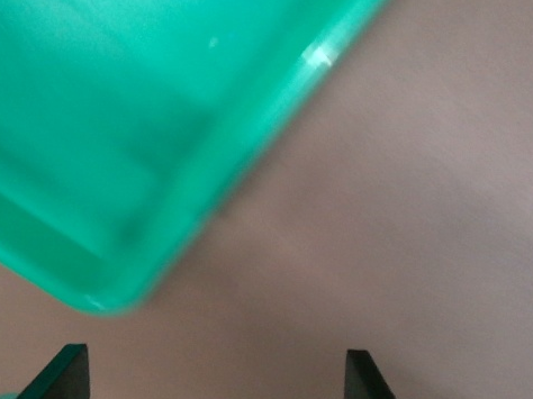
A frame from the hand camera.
Query: How big is the gap between the gripper tips and the green tray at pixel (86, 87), in centimetres? Just the number.
Result: 14.6
